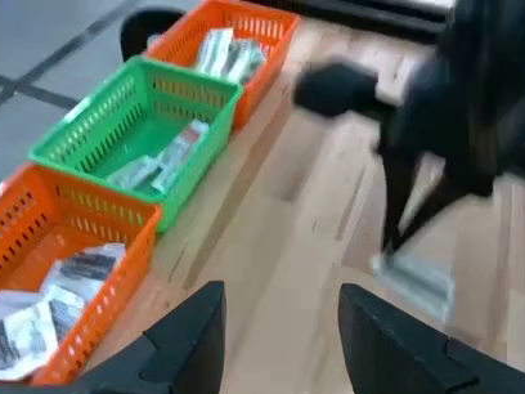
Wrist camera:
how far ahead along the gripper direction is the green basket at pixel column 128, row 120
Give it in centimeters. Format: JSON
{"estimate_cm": 30.7}

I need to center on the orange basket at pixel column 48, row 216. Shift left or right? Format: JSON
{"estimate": "left"}

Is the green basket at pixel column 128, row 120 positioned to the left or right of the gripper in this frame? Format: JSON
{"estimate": "left"}

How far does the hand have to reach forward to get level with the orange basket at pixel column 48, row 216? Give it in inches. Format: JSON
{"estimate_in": 8.2}

